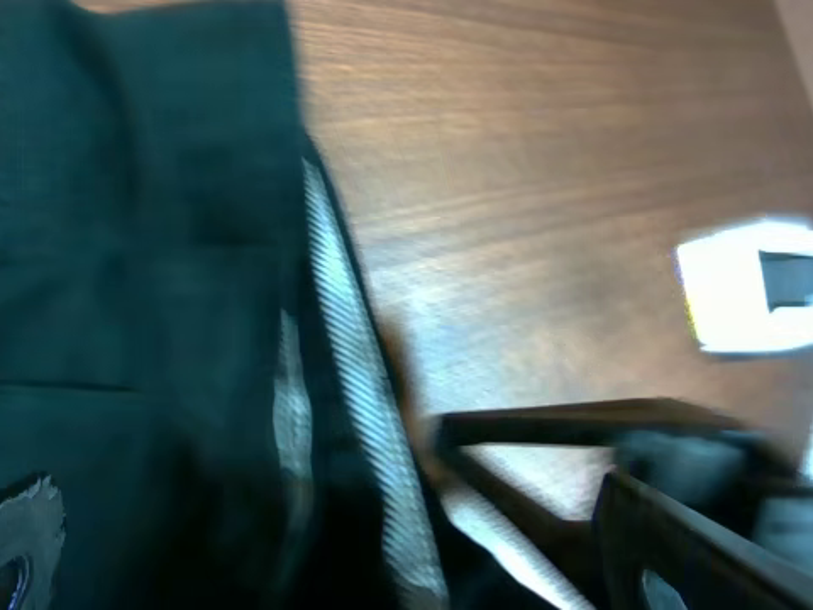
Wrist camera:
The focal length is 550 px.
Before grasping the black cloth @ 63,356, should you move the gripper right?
No
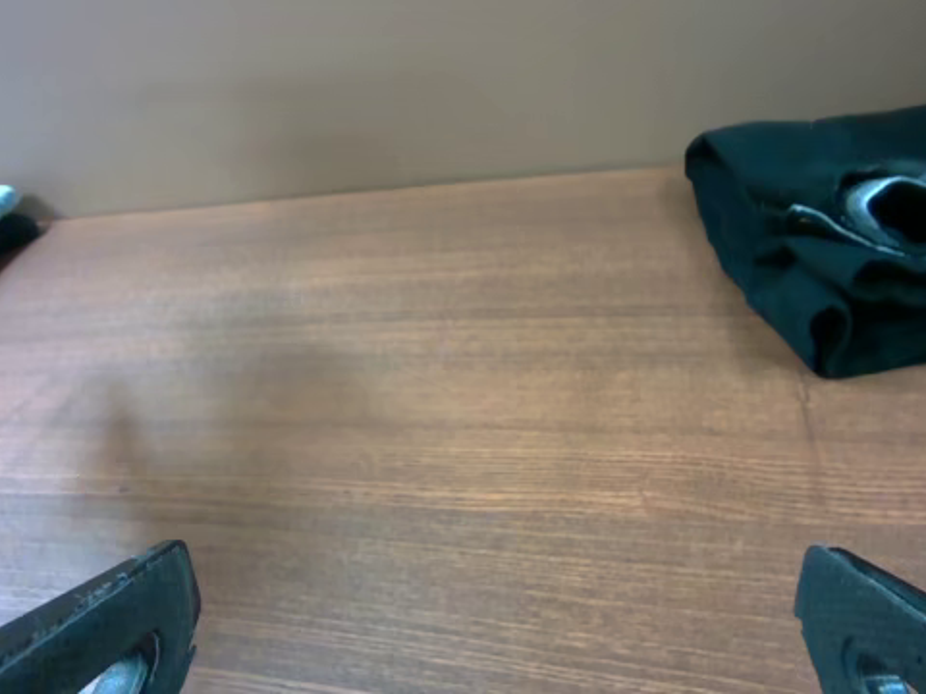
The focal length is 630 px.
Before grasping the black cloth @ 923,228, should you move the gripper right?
Yes
